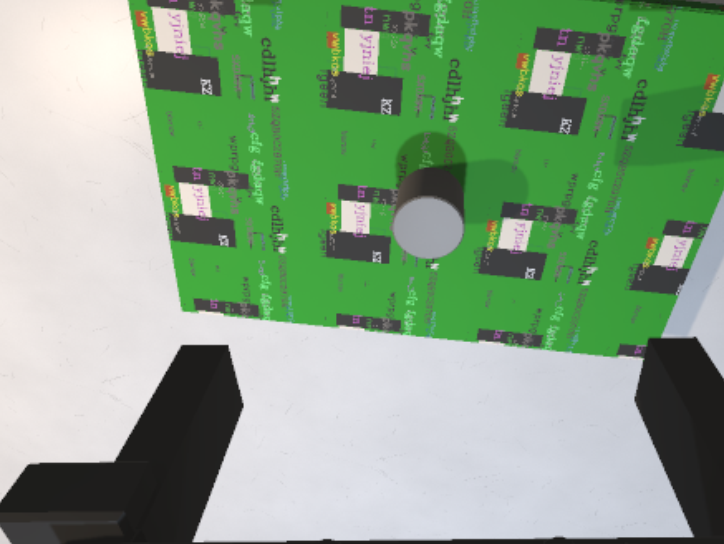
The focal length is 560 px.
### From the camera's point of view, is the spot at x=405, y=491 more than 70 cm away? Reply YES or NO.
NO

### From the camera's point of view, is the book @ x=463, y=88 more than 36 cm away? Reply YES or NO.
NO

### From the camera's point of view, is the cylinder @ x=429, y=213 more than 30 cm away? Reply YES or NO.
NO

### From the camera's point of view, is the spot at x=347, y=252 more than 13 cm away? Reply YES or NO.
YES

### From the camera's point of view, is the spot at x=373, y=378 more than 10 cm away? Reply YES or NO.
YES

### From the camera's point of view, is the spot at x=65, y=314 more than 20 cm away? Reply YES or NO.
YES

### Using depth, how far is the cylinder @ x=429, y=213 from the book @ x=463, y=88?
roughly 4.9 cm

### I'd like to know the distance between the spot at x=65, y=314 and the spot at x=428, y=317.
roughly 20.8 cm

